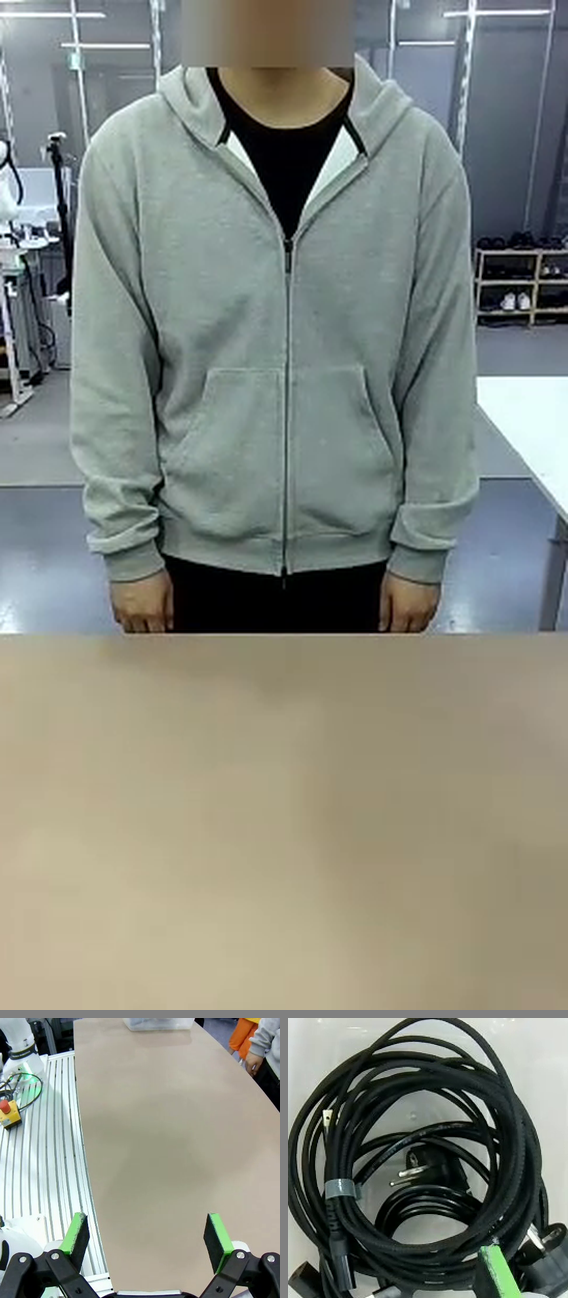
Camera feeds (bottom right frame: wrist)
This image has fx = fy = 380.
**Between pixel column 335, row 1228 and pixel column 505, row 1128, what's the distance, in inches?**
approx 4.6 in

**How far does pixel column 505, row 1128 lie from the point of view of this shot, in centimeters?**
Depth: 21.9 cm.

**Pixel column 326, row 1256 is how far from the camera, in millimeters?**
222 mm, roughly.

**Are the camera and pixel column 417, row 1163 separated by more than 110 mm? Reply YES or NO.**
YES

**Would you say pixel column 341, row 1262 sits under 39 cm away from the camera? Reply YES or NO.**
YES

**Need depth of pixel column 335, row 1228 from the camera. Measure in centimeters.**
That's 21.5 cm.

